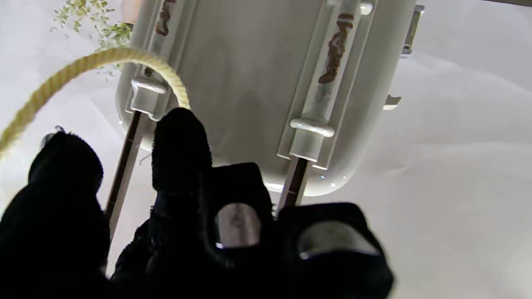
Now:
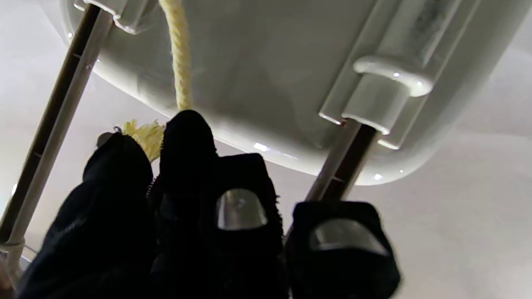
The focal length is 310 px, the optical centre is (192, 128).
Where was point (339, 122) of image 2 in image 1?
[289, 158]
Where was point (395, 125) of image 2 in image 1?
[319, 156]
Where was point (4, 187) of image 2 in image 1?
hidden
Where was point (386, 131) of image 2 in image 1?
[314, 160]
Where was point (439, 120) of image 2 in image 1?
[351, 148]
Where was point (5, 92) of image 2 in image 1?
hidden
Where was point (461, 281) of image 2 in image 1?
[477, 280]
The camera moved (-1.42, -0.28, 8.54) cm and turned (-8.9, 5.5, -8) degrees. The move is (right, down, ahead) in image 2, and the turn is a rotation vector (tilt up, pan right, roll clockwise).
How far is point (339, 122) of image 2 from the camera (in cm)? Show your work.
Same point in image 1: (289, 158)
Lens distortion: small
With the camera's turn undone = (289, 158) rotated by (8.9, -5.5, 8) degrees = (255, 120)
Parallax in x = 255 - 339 = -84 px
Pixels from centre = 255 - 192 = 63 px
Depth = (focal length * move right - pixels from centre * move ahead) / parallax = (310 * (-1.42) - 63 * 8.54) / (-84) = (-440.2 - 538.02) / (-84) = -978.22 / (-84) = 11.6 cm
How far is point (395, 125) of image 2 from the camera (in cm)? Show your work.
Same point in image 1: (319, 156)
Lens distortion: small
With the camera's turn undone = (319, 156) rotated by (8.9, -5.5, 8) degrees = (283, 122)
Parallax in x = 283 - 395 = -112 px
Pixels from centre = 283 - 192 = 91 px
Depth = (focal length * move right - pixels from centre * move ahead) / parallax = (310 * (-1.42) - 91 * 8.54) / (-112) = (-440.2 - 777.14) / (-112) = -1217.34 / (-112) = 10.9 cm
